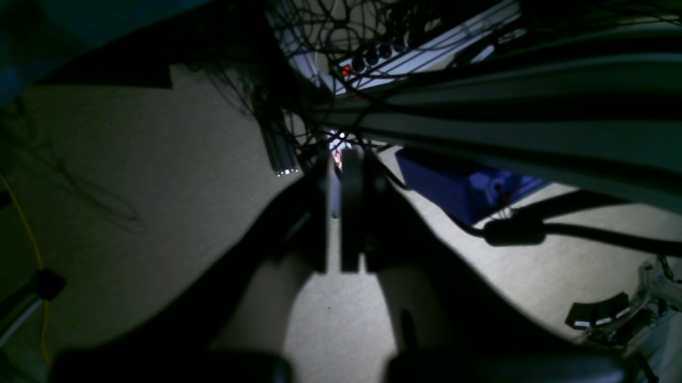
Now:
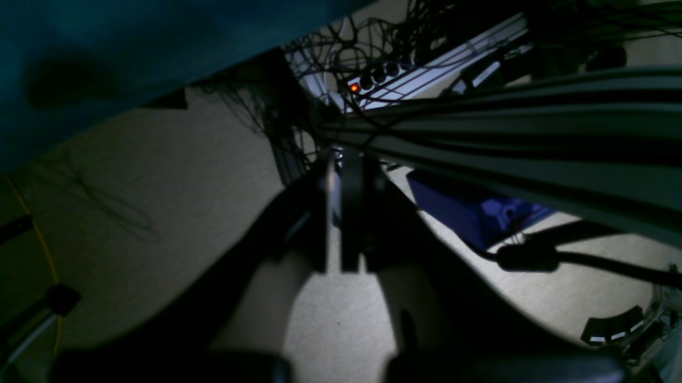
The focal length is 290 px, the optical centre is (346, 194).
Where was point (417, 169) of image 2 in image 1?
[407, 146]
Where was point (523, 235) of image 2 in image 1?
[511, 210]
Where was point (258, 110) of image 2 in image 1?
[247, 92]
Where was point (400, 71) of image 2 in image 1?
[393, 53]
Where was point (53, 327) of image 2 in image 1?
[39, 312]
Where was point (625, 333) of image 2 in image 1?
[611, 319]
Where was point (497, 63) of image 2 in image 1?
[492, 46]
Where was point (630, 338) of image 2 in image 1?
[616, 324]
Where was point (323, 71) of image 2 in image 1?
[314, 51]
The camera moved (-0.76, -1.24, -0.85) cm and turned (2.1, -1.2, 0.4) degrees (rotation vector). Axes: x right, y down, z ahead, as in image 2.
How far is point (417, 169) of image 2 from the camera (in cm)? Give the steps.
Match in image 1: (407, 146)
Lens distortion: small
With the camera's turn undone = (407, 146) rotated by (-2.1, 1.2, -0.4) degrees = (413, 156)
Shift in y = 156 - 169 = -13 px
Pixels from centre = 156 - 194 = -38 px
Depth = (focal length * move down - pixels from centre * move ahead) / shift = (290 * (-1.24) - (-38) * (-0.85)) / (-13) = (-359.6 - 32.3) / (-13) = -391.9 / (-13) = 30.1 cm
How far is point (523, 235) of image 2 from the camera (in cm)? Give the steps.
Match in image 1: (511, 210)
Lens distortion: small
With the camera's turn undone = (511, 210) rotated by (-2.1, 1.2, -0.4) degrees = (520, 220)
Shift in y = 220 - 235 = -15 px
Pixels from centre = 220 - 194 = 26 px
Depth = (focal length * move down - pixels from centre * move ahead) / shift = (290 * (-1.24) - 26 * (-0.85)) / (-15) = (-359.6 - (-22.1)) / (-15) = -337.5 / (-15) = 22.5 cm
